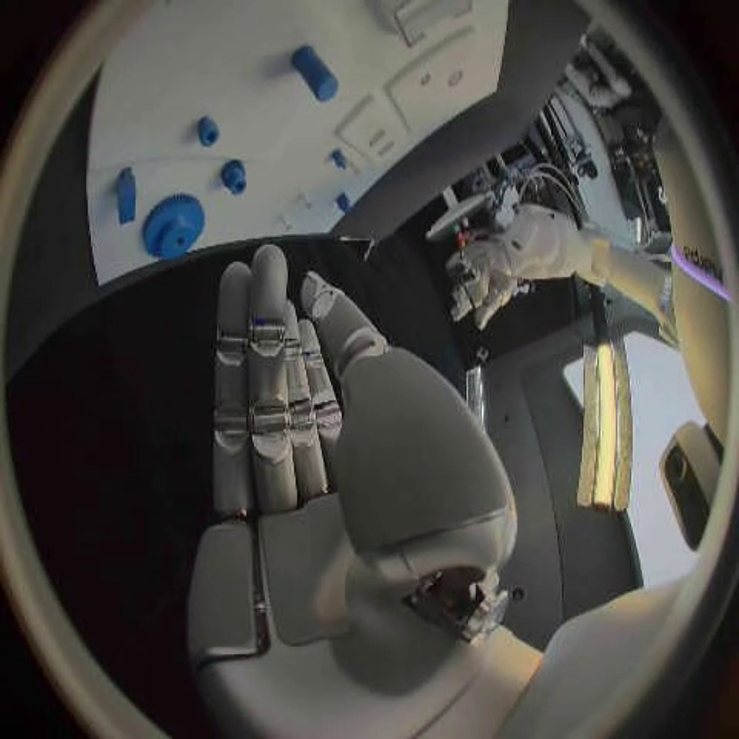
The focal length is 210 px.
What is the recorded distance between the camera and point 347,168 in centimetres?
24.0

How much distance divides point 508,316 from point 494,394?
2.775 feet

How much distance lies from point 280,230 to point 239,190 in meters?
0.147

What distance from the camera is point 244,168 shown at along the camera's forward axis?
131mm

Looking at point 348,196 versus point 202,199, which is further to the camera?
point 348,196

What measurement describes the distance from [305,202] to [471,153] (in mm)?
433

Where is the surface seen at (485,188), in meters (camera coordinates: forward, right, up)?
(1.155, 0.893, 1.063)

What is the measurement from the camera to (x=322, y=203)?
11.40 inches

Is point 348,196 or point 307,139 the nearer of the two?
point 307,139

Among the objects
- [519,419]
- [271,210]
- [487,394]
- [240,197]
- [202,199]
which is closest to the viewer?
[202,199]

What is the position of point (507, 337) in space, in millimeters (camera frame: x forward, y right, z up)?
(2314, 1853, 321)

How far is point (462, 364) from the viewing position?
2725 millimetres

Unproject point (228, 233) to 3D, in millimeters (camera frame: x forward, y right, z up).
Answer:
(200, -164, 132)

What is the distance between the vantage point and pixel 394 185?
0.373 metres

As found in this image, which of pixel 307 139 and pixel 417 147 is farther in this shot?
pixel 417 147

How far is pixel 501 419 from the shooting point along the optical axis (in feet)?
6.255

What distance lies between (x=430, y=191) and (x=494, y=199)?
1.144 metres

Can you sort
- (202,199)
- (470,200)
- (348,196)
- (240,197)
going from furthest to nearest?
(470,200) > (348,196) > (240,197) > (202,199)

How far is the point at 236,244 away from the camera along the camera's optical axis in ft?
0.751

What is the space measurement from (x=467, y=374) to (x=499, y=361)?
478mm

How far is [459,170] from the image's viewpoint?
445 millimetres

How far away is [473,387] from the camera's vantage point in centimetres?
245.7

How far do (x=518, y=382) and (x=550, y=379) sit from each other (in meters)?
0.385
